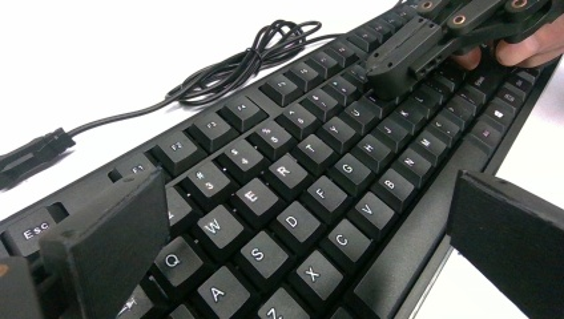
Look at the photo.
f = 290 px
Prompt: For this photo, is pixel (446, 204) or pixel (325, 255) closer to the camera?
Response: pixel (325, 255)

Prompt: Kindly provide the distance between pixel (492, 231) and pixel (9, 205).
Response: around 17.8 centimeters

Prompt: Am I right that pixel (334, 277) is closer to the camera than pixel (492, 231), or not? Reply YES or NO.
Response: NO

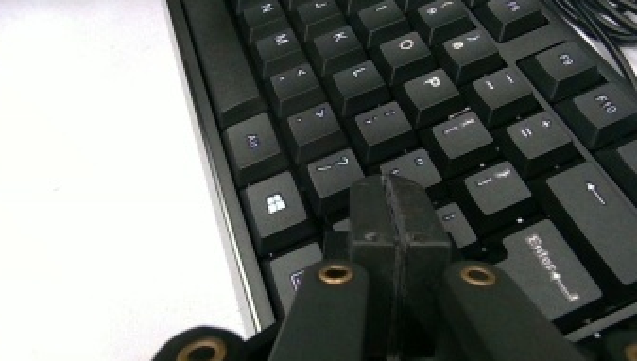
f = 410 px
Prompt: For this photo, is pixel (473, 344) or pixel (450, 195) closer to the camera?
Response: pixel (473, 344)

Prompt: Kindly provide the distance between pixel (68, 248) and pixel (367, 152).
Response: around 10.7 centimeters

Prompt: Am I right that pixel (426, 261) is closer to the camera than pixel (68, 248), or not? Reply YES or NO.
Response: YES

